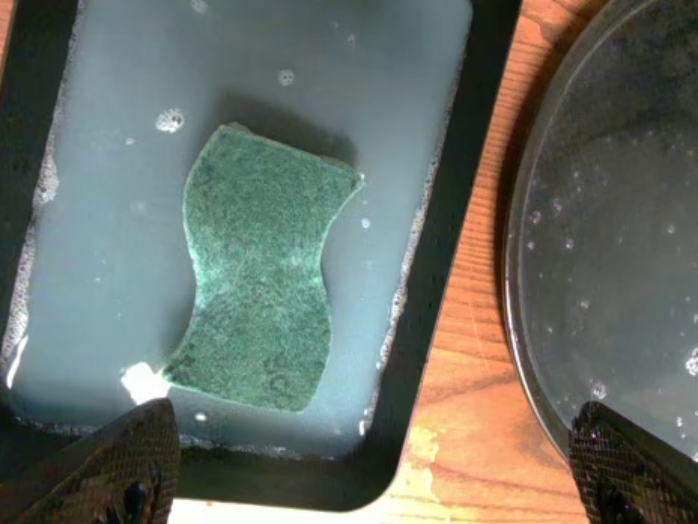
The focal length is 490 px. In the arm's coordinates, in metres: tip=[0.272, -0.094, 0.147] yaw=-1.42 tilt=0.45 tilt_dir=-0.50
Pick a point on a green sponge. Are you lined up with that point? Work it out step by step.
Green sponge: at (259, 268)
Going straight down, the gripper lands at: (292, 300)
Offset right in the picture ≈ -0.015 m
Offset up in the picture ≈ 0.015 m
Picture right, in the arm's axes = (cos(yaw), sin(yaw)) = (cos(-1.42), sin(-1.42)) = (0.150, -0.989)
Picture up, in the arm's axes = (-sin(yaw), cos(yaw)) = (0.989, 0.150)
Move = offset right · picture right + offset up · picture up = -0.015 · (0.150, -0.989) + 0.015 · (0.989, 0.150) = (0.013, 0.017) m
New position = tip + move = (0.272, -0.094) + (0.013, 0.017) = (0.285, -0.077) m
Length of the move = √(0.013² + 0.017²) = 0.021 m
Lined up (within 0.02 m)? 0.021 ≥ 0.02, so no
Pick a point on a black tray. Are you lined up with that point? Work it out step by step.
Black tray: at (644, 283)
Going straight down, the gripper lands at: (292, 300)
Offset right in the picture ≈ 0.211 m
Offset up in the picture ≈ -0.001 m
Picture right, in the arm's axes = (cos(yaw), sin(yaw)) = (cos(-1.42), sin(-1.42)) = (0.150, -0.989)
Picture up, in the arm's axes = (-sin(yaw), cos(yaw)) = (0.989, 0.150)
Move = offset right · picture right + offset up · picture up = 0.211 · (0.150, -0.989) + (-0.001) · (0.989, 0.150) = (0.031, -0.209) m
New position = tip + move = (0.272, -0.094) + (0.031, -0.209) = (0.303, -0.303) m
Length of the move = √(0.031² + (-0.209)²) = 0.211 m
Lined up (within 0.02 m)? 0.211 ≥ 0.02, so no
